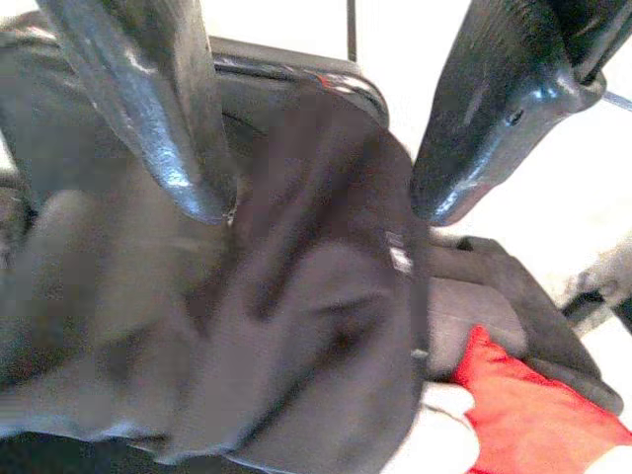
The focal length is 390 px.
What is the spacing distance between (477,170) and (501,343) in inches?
36.44

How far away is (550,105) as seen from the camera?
0.191 feet

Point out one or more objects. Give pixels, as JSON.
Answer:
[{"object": "black garment", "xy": [326, 325]}]

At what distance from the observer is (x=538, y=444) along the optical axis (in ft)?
2.656

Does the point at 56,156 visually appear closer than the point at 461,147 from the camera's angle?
No

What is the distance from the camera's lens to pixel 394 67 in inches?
31.99

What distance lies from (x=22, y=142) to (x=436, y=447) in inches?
31.53

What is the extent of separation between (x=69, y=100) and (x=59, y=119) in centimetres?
2.5

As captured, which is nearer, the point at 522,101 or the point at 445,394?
the point at 522,101

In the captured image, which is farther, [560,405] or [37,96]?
[560,405]

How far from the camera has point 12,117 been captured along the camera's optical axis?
0.354m

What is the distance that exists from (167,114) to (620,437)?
1.059 meters

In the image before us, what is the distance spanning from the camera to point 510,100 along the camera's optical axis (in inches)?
2.36

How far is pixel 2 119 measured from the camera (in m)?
0.356

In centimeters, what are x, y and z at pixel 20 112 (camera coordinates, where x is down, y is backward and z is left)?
(-11.8, -35.1, 26.9)

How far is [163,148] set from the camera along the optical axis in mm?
66

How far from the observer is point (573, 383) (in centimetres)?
86.1

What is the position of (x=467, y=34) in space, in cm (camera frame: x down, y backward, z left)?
(-3.9, -7.2, -2.8)
